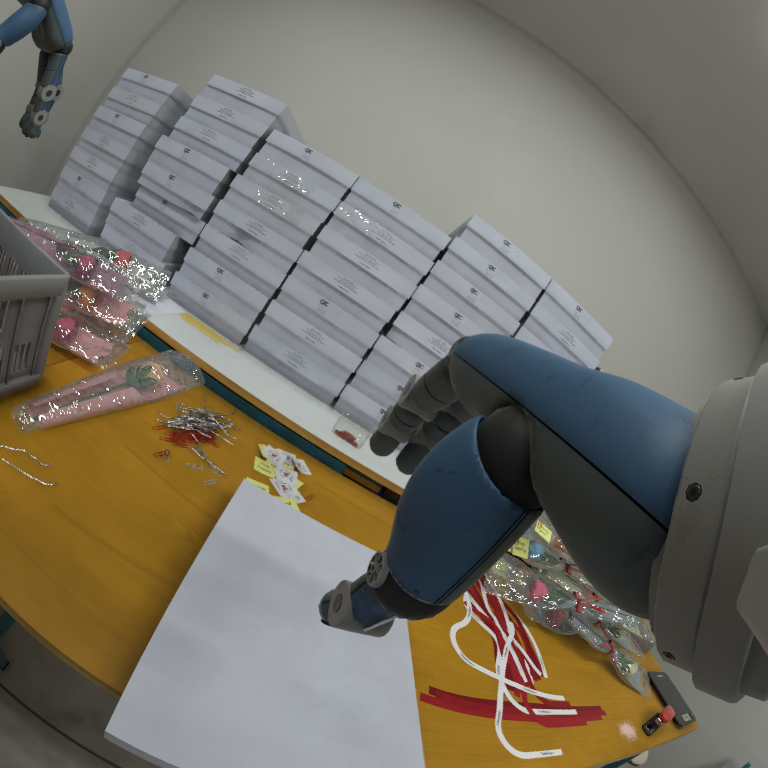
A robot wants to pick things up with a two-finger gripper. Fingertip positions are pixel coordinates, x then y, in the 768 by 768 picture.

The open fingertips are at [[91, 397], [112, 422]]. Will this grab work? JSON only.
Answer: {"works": true}

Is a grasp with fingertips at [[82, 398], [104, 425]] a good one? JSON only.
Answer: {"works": true}

